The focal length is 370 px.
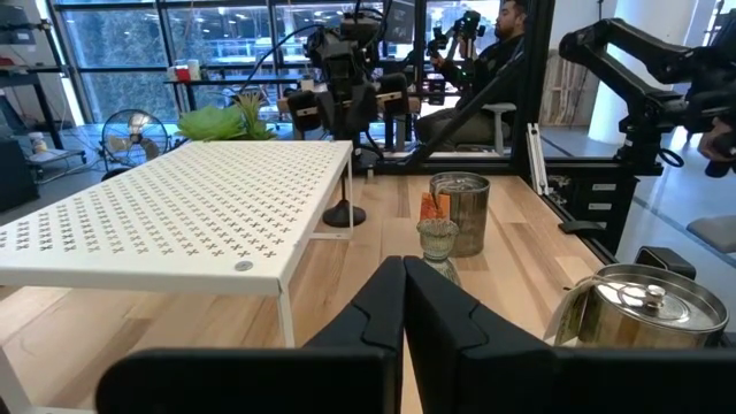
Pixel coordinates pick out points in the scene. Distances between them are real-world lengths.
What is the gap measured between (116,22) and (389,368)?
174.17 inches

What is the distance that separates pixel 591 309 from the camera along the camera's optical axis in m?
0.275

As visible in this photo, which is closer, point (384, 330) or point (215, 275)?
point (384, 330)

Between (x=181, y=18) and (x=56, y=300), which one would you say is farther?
(x=181, y=18)

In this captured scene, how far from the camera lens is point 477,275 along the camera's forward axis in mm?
486

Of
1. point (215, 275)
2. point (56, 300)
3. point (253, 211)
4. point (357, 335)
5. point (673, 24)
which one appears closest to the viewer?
point (357, 335)

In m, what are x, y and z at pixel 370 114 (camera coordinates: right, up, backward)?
(0.000, 0.153, -0.584)

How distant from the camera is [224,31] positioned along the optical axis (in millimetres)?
3295

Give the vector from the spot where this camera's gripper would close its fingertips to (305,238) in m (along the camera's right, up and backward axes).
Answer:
(-0.057, 0.000, -0.156)

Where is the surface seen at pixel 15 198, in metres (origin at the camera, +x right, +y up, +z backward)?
(-2.482, 0.098, -2.576)

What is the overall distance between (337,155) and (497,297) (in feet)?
0.852

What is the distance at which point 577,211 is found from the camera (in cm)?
92.0

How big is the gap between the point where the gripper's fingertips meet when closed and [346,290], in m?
0.362

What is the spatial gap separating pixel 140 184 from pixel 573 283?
502mm

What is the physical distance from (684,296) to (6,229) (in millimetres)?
497

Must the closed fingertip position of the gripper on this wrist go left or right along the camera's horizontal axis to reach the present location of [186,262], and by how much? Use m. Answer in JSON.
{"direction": "left", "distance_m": 0.120}

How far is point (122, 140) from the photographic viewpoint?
10.626ft

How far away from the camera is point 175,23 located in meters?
3.308

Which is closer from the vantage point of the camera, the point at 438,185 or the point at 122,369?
the point at 122,369

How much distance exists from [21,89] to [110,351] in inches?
160.38

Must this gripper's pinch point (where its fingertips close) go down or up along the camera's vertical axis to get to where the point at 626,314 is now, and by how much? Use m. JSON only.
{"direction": "down", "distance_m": 0.048}

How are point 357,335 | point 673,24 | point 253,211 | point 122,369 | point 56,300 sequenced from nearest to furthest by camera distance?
point 122,369 → point 357,335 → point 253,211 → point 56,300 → point 673,24

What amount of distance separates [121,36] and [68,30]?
0.490 m

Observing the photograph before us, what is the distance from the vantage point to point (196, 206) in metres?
0.308

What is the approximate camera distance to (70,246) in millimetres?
245

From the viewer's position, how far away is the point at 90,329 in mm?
406

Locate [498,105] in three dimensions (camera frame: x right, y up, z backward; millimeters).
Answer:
(278, 234, -810)
